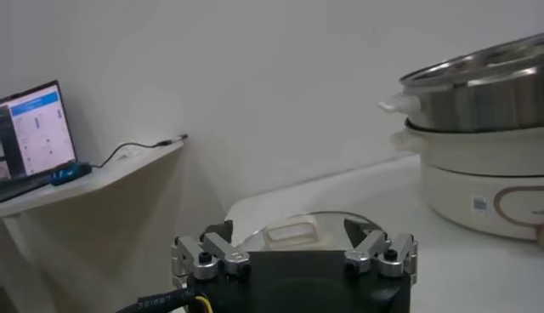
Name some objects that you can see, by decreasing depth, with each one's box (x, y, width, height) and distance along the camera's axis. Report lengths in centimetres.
1. laptop: [0, 81, 76, 121]; 77.4 cm
2. white electric steamer pot: [379, 35, 165, 211]; 32.0 cm

